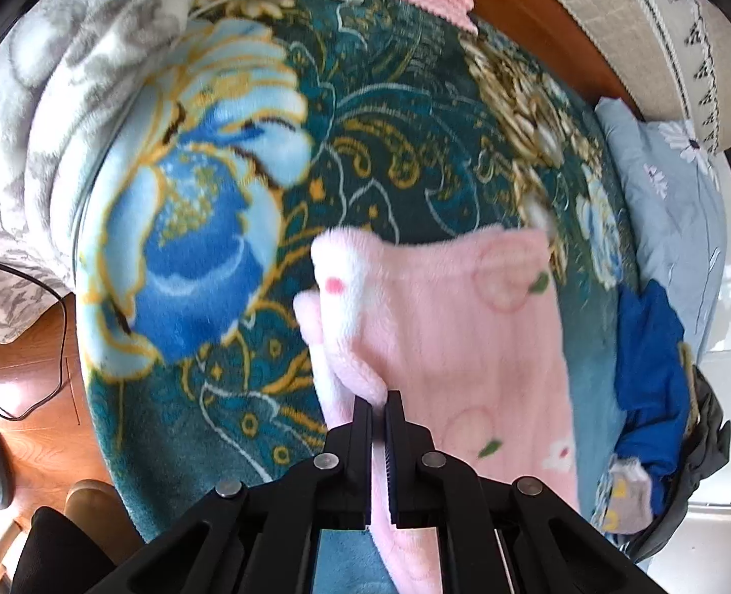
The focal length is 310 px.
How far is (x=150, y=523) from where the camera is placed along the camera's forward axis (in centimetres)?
8.6

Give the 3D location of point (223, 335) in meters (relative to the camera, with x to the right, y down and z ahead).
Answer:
(-0.059, 0.016, 0.120)

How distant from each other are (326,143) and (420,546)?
0.212 metres

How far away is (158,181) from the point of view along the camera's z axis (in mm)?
110

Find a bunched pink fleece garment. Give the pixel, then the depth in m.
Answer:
(455, 326), 0.137 m

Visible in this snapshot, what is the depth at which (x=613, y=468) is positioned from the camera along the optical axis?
1.033ft

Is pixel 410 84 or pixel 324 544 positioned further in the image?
pixel 410 84

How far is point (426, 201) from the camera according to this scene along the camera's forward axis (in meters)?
0.189

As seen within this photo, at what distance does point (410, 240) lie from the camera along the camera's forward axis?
0.177 meters

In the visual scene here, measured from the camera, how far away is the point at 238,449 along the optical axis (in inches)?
4.58

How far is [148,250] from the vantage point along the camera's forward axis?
10.7 cm

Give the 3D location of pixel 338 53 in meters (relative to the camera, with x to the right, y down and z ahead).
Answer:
(-0.019, -0.170, 0.166)

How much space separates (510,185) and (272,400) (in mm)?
260

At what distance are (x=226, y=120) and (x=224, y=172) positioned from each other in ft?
0.105

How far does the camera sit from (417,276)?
132 mm

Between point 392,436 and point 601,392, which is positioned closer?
point 392,436

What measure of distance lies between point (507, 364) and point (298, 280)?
0.374 ft

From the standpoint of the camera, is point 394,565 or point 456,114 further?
point 456,114

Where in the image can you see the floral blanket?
[374, 139]
